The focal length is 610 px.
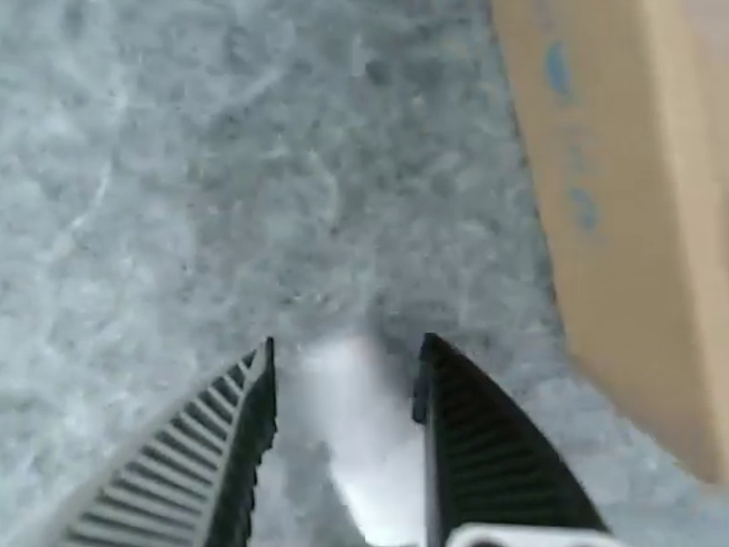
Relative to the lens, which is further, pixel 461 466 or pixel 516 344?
pixel 516 344

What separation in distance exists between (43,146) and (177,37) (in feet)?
0.12

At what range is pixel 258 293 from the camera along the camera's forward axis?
13.1cm

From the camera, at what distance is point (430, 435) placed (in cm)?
10.4

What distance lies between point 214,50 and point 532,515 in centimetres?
10.3

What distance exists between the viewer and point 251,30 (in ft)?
0.41

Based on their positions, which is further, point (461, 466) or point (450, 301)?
point (450, 301)

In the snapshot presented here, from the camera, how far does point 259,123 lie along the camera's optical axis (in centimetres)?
12.6

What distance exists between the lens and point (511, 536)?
0.08m

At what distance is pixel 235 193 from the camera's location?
128 millimetres

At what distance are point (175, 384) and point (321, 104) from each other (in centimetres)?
6.8

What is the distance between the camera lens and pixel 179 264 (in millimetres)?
130

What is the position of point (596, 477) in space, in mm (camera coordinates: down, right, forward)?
(48, 54, 144)

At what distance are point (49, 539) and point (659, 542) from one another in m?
0.14

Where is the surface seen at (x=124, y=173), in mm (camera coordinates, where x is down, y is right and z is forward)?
(-21, -50, 126)

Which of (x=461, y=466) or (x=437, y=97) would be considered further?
(x=437, y=97)

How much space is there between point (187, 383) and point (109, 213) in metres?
0.04

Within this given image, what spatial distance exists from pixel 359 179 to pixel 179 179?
0.123 feet

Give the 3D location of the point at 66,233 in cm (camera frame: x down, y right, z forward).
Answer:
(-0.8, -6.3, 12.8)

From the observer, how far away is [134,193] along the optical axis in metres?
0.13

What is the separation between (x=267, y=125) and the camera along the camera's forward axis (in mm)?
126
